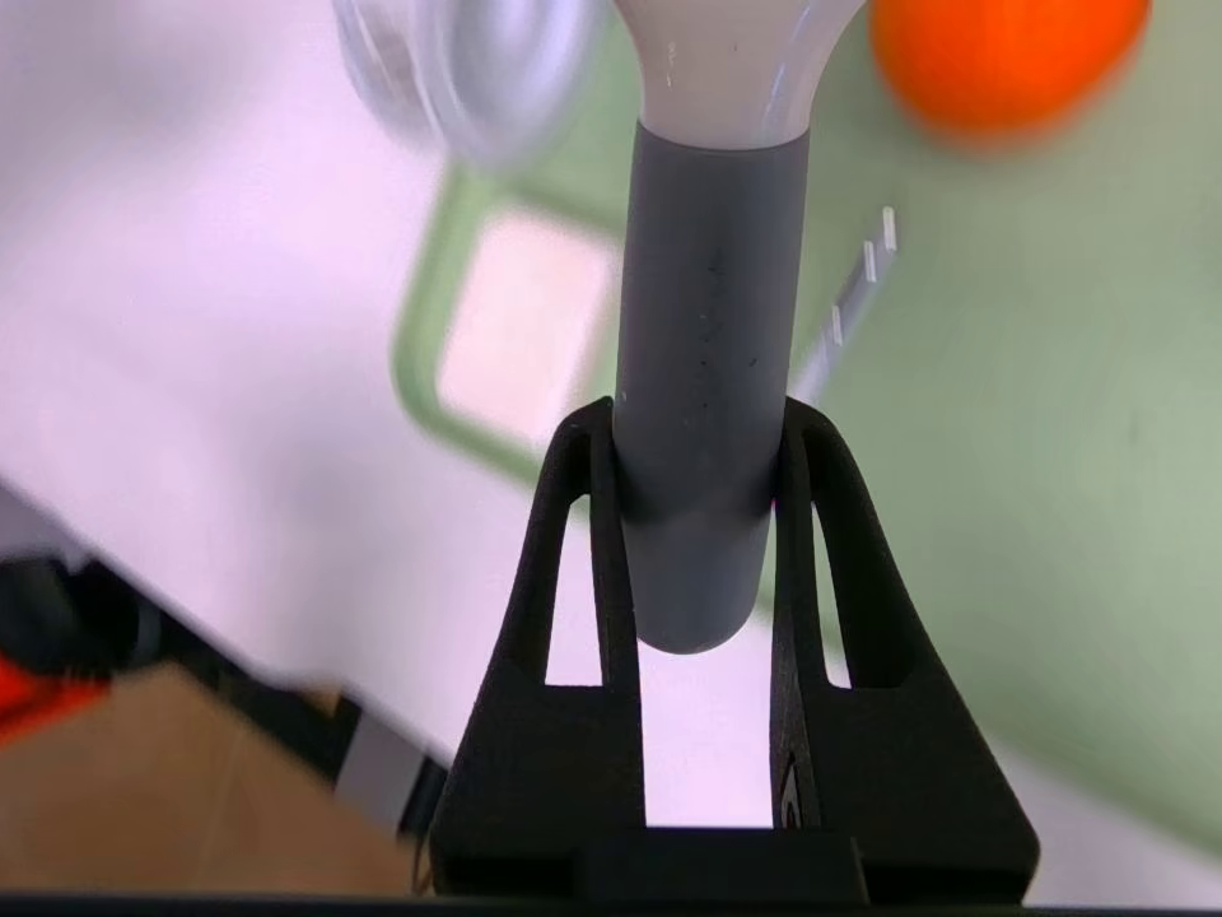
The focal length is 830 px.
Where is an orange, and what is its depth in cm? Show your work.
Pixel: (993, 65)
Edges: (880, 69), (1113, 69)
Apparent span = 1113 − 880 = 233 px
Actual span ≈ 5.7 cm
Distance = focal length × actual span ÷ apparent span = 830 × 5.7 ÷ 233 = 20.3 cm
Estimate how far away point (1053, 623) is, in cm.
28.1
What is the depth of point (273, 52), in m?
0.40
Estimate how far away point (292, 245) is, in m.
0.40
